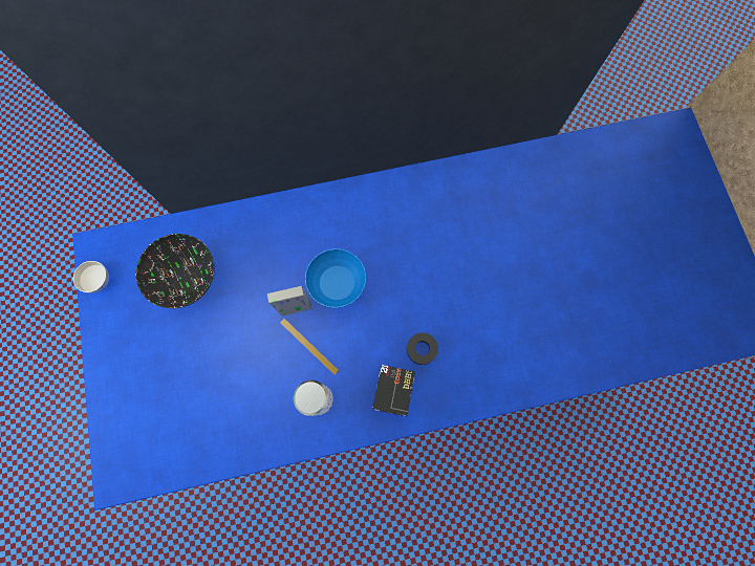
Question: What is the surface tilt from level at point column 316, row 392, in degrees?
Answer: 0

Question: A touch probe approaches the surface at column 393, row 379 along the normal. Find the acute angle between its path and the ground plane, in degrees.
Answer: 90

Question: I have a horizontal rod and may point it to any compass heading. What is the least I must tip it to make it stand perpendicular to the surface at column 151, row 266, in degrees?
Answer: 37

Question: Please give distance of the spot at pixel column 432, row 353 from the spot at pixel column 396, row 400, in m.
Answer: 0.138

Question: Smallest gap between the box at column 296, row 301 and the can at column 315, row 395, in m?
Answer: 0.160

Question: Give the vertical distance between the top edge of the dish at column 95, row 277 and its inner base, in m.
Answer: 0.020

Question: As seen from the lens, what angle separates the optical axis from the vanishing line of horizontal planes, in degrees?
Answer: 76

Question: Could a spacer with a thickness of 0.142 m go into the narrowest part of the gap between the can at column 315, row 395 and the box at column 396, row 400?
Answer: nope

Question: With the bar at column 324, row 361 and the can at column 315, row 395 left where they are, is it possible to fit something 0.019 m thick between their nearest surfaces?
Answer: yep

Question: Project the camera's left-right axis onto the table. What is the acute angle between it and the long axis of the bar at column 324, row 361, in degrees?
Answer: 43

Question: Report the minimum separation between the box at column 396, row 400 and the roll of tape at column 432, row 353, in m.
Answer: 0.024

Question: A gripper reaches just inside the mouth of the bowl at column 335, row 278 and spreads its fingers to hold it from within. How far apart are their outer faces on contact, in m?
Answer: 0.128

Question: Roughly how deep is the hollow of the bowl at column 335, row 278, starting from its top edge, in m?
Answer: 0.043

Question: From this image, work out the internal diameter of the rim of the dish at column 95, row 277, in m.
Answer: 0.069

